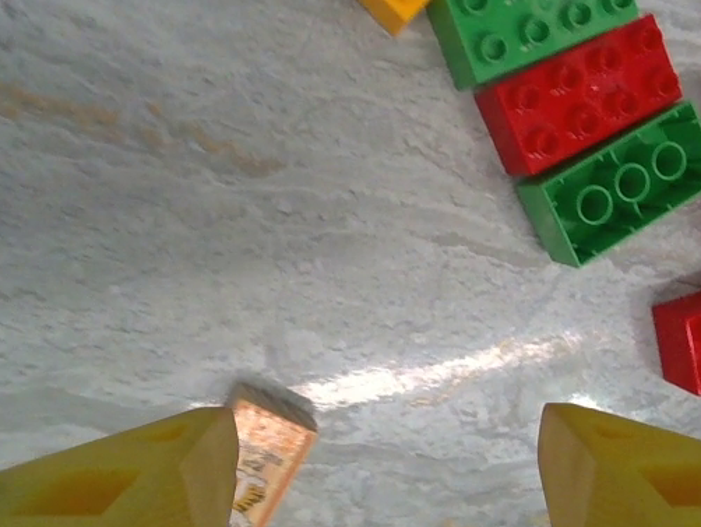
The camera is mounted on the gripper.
**Is the breadth of the loose brick smaller than 7 cm?**
Yes.

**Give the 3D distance separating the loose brick at [581, 92] and the bare table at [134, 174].**
14.9 cm.

**Check the length of the loose brick.**
6.6 cm.

